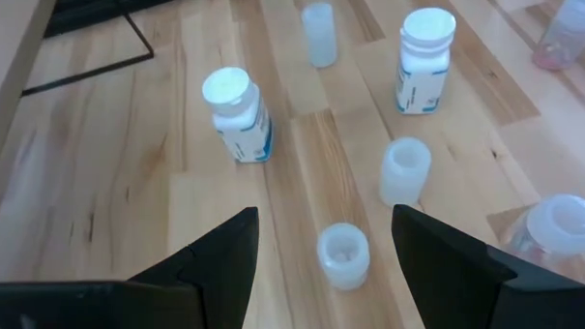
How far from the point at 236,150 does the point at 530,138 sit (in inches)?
10.12

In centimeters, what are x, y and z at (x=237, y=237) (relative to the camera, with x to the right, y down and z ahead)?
(-1.4, 1.9, 8.0)

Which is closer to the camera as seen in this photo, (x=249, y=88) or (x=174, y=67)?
(x=249, y=88)

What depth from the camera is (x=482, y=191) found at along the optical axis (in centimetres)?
25.0

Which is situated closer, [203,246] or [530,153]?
[203,246]

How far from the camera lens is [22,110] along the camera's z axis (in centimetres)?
41.7

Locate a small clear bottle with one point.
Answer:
[342, 254]

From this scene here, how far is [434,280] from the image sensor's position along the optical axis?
0.258 feet

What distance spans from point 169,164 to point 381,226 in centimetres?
21.7

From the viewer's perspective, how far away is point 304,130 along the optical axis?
314mm

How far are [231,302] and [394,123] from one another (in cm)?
25.9

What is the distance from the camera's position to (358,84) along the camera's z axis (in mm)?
331

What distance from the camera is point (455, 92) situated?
0.30 metres

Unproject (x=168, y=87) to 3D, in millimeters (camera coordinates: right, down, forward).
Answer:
(-152, -94, 385)

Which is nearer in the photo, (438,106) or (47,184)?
(438,106)

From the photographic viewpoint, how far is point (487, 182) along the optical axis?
0.25 metres

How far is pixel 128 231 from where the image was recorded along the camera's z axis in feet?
0.96

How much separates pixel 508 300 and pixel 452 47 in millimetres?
343
